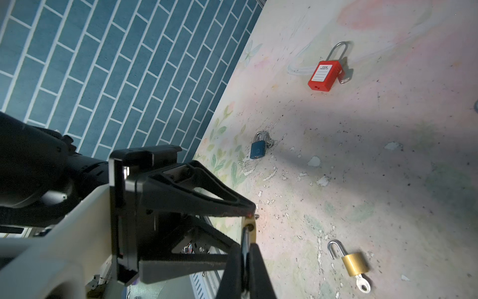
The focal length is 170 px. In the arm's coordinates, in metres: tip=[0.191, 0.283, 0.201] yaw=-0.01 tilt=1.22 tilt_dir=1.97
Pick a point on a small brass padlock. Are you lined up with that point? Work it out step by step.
Small brass padlock: at (353, 264)
Spot straight below the gripper: (353, 262)
Offset right in the picture ≈ -0.001 m
Offset up in the picture ≈ -0.002 m
Picture right, in the arm's axes = (cos(yaw), sin(yaw)) = (cos(-0.01), sin(-0.01)) = (1.000, -0.010)
Picture up, in the arm's axes = (-sin(yaw), cos(yaw)) = (0.010, 1.000)
Move = offset right · picture right + offset up · picture up = -0.001 · (1.000, -0.010) + (-0.002) · (0.010, 1.000) = (-0.001, -0.002) m
Goal = tip + move = (0.191, 0.283) + (-0.001, -0.002) = (0.190, 0.281) m
Distance to move = √((-0.001)² + (-0.002)²) = 0.002 m
Lined up (within 0.02 m)? 0.002 < 0.02, so yes
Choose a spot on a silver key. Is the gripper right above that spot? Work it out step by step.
Silver key: at (363, 286)
Spot straight below the gripper: (353, 262)
Offset right in the picture ≈ 0.001 m
Offset up in the picture ≈ -0.022 m
Picture right, in the arm's axes = (cos(yaw), sin(yaw)) = (cos(-0.01), sin(-0.01)) = (1.000, -0.010)
Picture up, in the arm's axes = (-sin(yaw), cos(yaw)) = (0.010, 1.000)
Move = offset right · picture right + offset up · picture up = 0.001 · (1.000, -0.010) + (-0.022) · (0.010, 1.000) = (0.001, -0.022) m
Goal = tip + move = (0.191, 0.283) + (0.001, -0.022) = (0.192, 0.261) m
Distance to move = √(0.001² + (-0.022)²) = 0.022 m
Lined up (within 0.02 m)? 0.022 ≥ 0.02, so no
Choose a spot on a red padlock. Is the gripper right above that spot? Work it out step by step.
Red padlock: at (323, 76)
Spot straight below the gripper: (353, 262)
Offset right in the picture ≈ 0.047 m (measured parallel to the ground, though from here the point appears left of the landing spot)
Offset up in the picture ≈ 0.267 m
Picture right, in the arm's axes = (cos(yaw), sin(yaw)) = (cos(-0.01), sin(-0.01)) = (1.000, -0.010)
Picture up, in the arm's axes = (-sin(yaw), cos(yaw)) = (0.010, 1.000)
Move = offset right · picture right + offset up · picture up = 0.047 · (1.000, -0.010) + 0.267 · (0.010, 1.000) = (0.050, 0.267) m
Goal = tip + move = (0.191, 0.283) + (0.050, 0.267) = (0.241, 0.550) m
Distance to move = √(0.050² + 0.267²) = 0.272 m
Lined up (within 0.02 m)? 0.272 ≥ 0.02, so no
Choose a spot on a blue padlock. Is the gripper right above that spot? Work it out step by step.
Blue padlock: at (258, 149)
Spot straight below the gripper: (353, 262)
Offset right in the picture ≈ -0.124 m
Offset up in the picture ≈ 0.210 m
Picture right, in the arm's axes = (cos(yaw), sin(yaw)) = (cos(-0.01), sin(-0.01)) = (1.000, -0.010)
Picture up, in the arm's axes = (-sin(yaw), cos(yaw)) = (0.010, 1.000)
Move = offset right · picture right + offset up · picture up = -0.124 · (1.000, -0.010) + 0.210 · (0.010, 1.000) = (-0.122, 0.211) m
Goal = tip + move = (0.191, 0.283) + (-0.122, 0.211) = (0.069, 0.494) m
Distance to move = √((-0.122)² + 0.211²) = 0.244 m
Lined up (within 0.02 m)? 0.244 ≥ 0.02, so no
